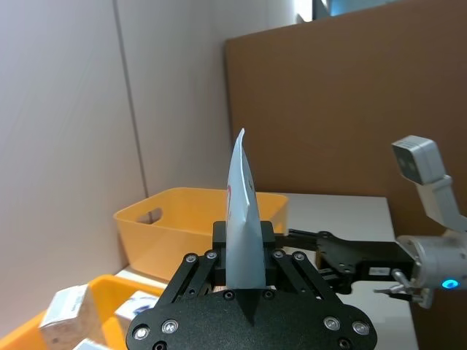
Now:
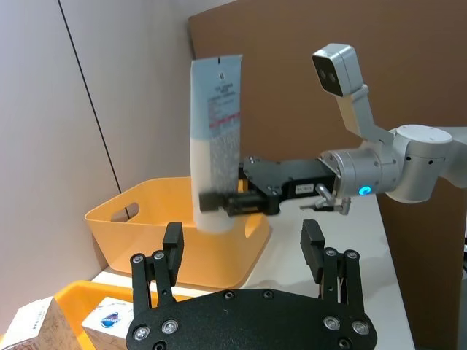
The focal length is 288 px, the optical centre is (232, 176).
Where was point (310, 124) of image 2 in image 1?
[332, 151]
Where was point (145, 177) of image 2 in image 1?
[170, 185]
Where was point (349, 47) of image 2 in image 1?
moved
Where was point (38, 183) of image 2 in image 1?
[79, 179]
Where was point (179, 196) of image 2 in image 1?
[201, 206]
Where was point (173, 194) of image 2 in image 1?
[195, 204]
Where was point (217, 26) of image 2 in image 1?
[251, 50]
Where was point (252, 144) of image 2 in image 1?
[273, 164]
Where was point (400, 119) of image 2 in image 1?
hidden
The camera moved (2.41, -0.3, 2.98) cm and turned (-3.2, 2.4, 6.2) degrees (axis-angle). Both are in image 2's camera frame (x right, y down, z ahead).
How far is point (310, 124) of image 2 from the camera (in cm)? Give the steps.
Match in image 1: (332, 151)
Lens distortion: small
With the camera's turn undone = (332, 151) rotated by (3.2, -2.4, -6.2) degrees = (315, 125)
Shift in x = 315 - 310 = 5 px, too small to triangulate
Depth: about 82.8 cm
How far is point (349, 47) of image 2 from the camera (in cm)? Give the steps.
Match in image 1: it moved, so can't triangulate
Depth: about 25.4 cm
